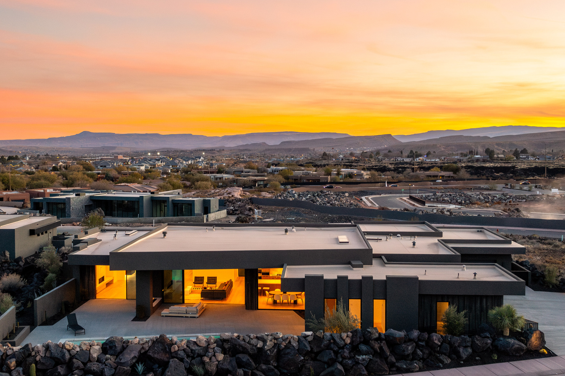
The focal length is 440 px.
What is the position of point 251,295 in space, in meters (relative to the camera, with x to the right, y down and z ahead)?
(-1.13, 3.87, 16.22)

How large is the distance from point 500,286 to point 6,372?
1392 cm

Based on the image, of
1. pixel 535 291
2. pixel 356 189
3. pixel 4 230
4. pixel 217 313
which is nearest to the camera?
pixel 217 313

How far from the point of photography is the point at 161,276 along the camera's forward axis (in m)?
16.6

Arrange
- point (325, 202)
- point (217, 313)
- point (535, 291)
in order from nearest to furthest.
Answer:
point (217, 313), point (535, 291), point (325, 202)

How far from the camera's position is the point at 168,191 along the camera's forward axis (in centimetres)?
5284

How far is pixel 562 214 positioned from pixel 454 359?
44.5 metres

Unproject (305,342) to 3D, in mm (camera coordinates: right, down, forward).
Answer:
(615, 4159, 12215)

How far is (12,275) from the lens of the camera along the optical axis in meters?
19.4

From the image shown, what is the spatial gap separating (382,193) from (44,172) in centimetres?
5941

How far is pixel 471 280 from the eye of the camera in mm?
14198

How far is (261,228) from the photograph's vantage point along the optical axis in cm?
2185

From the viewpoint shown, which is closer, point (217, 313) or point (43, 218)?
point (217, 313)

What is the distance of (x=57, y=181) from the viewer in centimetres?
6981

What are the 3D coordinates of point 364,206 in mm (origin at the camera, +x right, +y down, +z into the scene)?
(9858, 2281, 54379)

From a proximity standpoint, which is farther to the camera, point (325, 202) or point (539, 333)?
point (325, 202)

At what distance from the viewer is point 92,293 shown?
17.6m

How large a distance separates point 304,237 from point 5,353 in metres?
11.6

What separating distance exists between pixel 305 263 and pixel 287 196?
158 ft

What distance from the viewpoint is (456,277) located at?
15049 millimetres

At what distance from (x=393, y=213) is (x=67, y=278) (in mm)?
31359

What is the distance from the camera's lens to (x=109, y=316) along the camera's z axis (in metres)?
15.5
